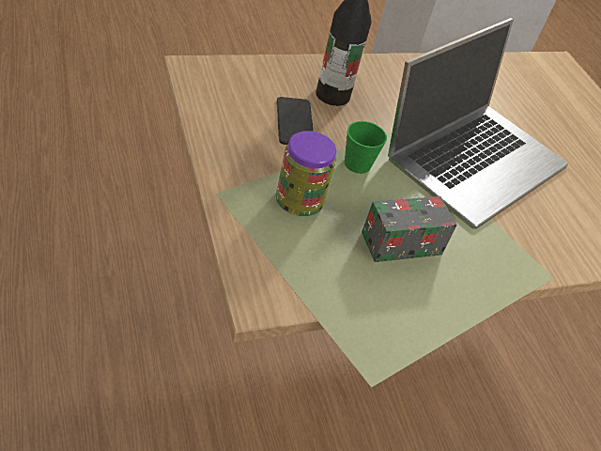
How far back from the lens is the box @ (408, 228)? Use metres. 1.11 meters
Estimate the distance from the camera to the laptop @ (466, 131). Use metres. 1.44 meters
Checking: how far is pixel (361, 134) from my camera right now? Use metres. 1.31 meters
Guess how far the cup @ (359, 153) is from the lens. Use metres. 1.26 meters
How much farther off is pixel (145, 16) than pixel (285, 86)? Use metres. 1.25 meters
